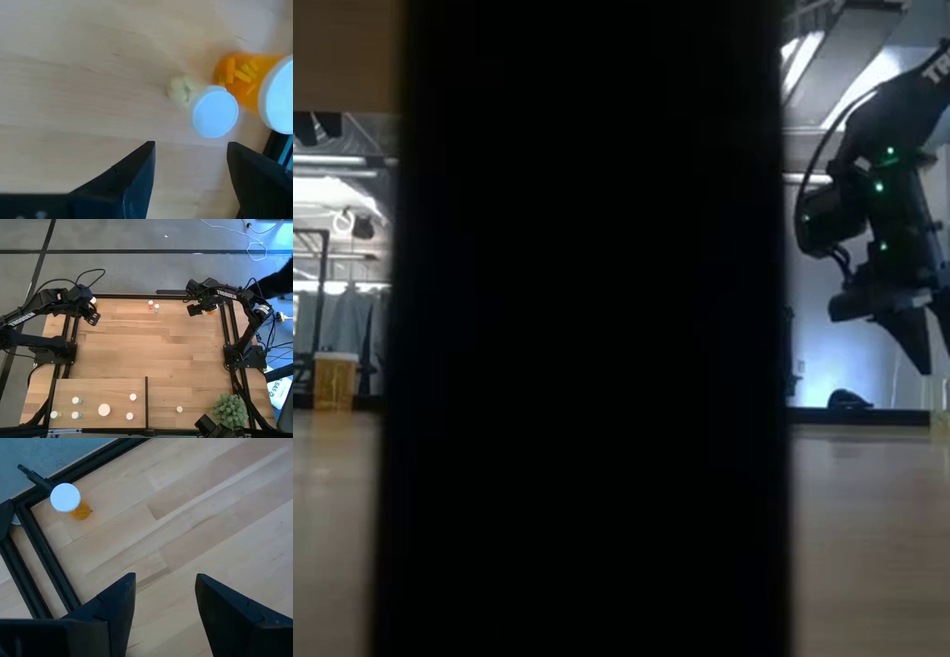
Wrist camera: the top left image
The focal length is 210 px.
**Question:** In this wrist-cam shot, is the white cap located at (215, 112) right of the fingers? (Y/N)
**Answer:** Y

